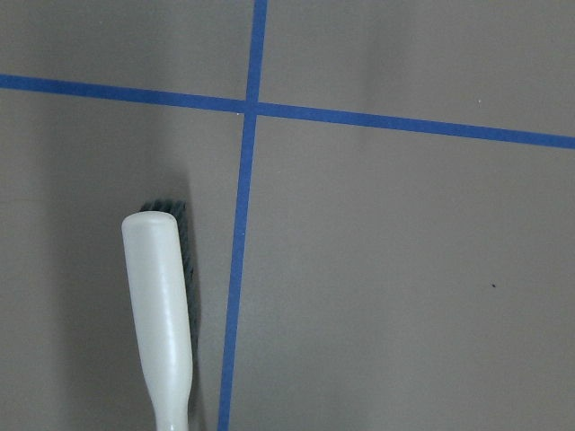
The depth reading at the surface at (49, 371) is 357 mm.
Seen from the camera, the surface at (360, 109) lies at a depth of 338 mm.
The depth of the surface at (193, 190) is 339 mm.
